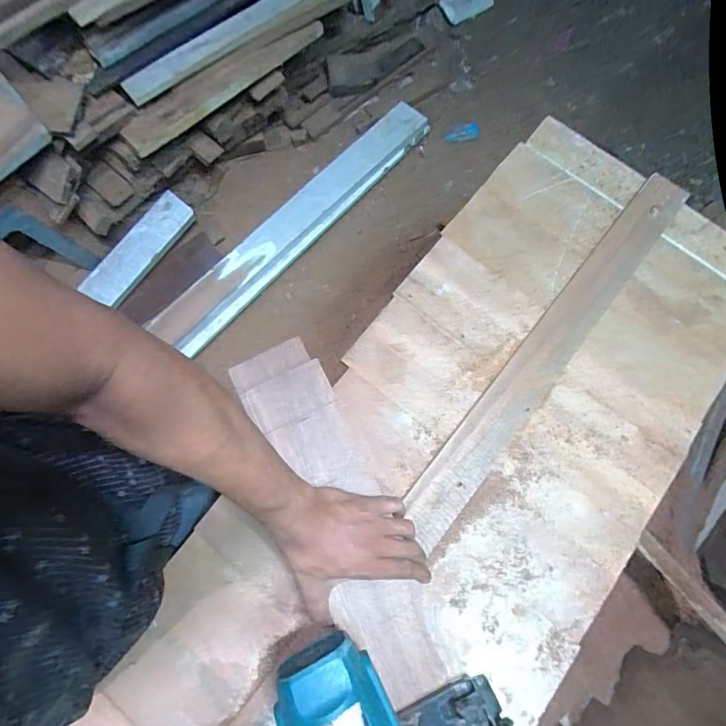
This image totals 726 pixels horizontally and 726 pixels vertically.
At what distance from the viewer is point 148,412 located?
29.4 cm

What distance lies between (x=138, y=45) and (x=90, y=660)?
1.51 m

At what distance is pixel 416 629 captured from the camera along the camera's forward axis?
1.457 feet

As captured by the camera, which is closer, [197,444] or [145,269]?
[197,444]

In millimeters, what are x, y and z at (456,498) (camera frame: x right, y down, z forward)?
(121, 174, 548)

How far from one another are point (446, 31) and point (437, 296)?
1.90 meters

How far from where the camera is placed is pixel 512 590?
53.4 centimetres

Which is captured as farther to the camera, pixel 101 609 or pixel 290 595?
pixel 290 595

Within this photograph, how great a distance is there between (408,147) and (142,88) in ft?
2.94

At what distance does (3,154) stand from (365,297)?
1.05 meters

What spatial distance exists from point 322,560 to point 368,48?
85.18 inches

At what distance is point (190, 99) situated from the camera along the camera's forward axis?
1.28m

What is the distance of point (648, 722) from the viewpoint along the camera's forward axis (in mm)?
1184

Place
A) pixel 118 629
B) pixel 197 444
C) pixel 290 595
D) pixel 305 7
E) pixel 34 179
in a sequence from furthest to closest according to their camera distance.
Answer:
1. pixel 305 7
2. pixel 34 179
3. pixel 290 595
4. pixel 118 629
5. pixel 197 444

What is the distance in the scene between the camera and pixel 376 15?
1.81 meters

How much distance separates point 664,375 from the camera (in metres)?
0.62

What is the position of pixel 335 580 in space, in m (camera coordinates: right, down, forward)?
(-0.028, 0.225, 0.441)

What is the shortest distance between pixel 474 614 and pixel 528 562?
0.09 metres

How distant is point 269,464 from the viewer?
15.28 inches

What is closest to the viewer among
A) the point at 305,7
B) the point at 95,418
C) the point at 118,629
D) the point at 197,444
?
the point at 95,418

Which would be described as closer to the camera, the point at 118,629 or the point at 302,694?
the point at 302,694

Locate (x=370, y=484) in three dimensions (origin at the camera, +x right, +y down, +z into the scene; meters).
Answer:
(0.009, 0.137, 0.482)

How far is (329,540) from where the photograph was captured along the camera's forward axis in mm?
426
